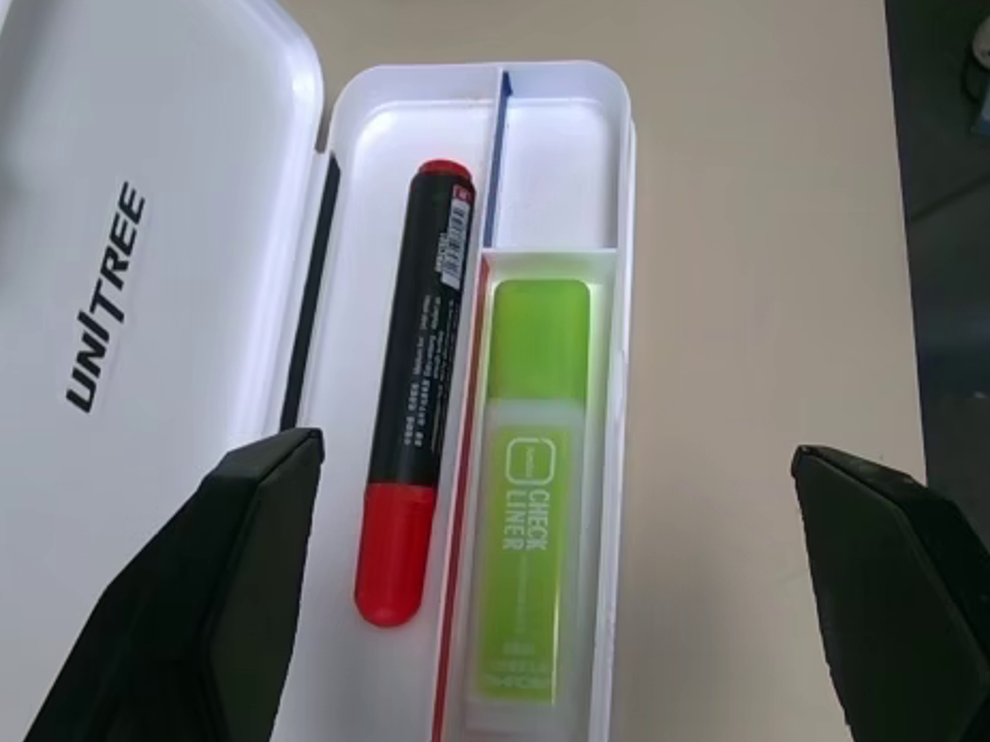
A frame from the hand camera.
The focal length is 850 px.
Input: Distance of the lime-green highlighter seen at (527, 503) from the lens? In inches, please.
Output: Around 8 inches.
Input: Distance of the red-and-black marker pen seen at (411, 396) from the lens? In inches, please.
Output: Around 8 inches.
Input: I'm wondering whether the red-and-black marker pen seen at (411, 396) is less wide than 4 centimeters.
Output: Yes.
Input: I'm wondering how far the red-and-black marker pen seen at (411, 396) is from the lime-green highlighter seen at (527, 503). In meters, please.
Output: Around 0.04 meters.
